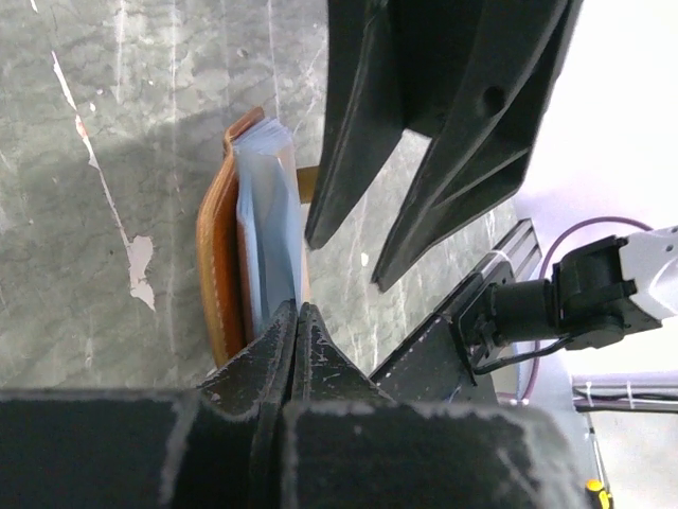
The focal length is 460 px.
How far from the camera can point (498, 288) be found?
49.2 centimetres

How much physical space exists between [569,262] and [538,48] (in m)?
0.35

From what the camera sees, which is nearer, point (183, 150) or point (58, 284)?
point (58, 284)

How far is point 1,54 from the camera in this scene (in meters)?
0.17

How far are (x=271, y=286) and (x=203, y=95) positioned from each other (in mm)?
162

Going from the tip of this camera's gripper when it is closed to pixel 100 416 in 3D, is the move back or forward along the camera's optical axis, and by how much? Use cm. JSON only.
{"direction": "back", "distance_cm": 11.7}

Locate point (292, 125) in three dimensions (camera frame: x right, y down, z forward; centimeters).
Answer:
(-3.1, -8.5, 30.1)

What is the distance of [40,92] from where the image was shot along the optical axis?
177 mm

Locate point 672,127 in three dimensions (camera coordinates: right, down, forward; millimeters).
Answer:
(433, -164, 607)

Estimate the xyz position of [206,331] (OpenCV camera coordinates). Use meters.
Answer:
(-0.064, 0.037, 0.217)

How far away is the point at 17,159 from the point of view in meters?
0.17

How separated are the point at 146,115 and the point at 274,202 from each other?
0.12 meters

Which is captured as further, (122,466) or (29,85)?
(29,85)

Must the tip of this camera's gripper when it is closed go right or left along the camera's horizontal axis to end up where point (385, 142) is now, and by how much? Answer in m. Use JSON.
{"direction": "right", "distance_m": 0.033}

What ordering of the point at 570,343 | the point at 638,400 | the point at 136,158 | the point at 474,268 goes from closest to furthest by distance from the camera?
the point at 136,158
the point at 570,343
the point at 474,268
the point at 638,400

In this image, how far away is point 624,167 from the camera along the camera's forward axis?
0.65 m

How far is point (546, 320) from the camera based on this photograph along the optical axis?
450 millimetres

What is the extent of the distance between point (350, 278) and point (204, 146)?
0.440ft

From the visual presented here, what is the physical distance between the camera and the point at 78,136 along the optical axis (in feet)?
0.61

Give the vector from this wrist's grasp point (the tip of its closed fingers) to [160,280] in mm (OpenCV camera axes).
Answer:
(-69, -7, 54)

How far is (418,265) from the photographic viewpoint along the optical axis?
40.6cm

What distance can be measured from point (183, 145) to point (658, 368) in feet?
2.53

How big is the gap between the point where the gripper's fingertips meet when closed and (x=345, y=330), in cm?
16.0

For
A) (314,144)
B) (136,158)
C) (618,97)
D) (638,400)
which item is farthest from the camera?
(638,400)

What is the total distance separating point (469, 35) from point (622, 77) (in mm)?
576

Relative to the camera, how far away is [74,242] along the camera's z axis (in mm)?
176
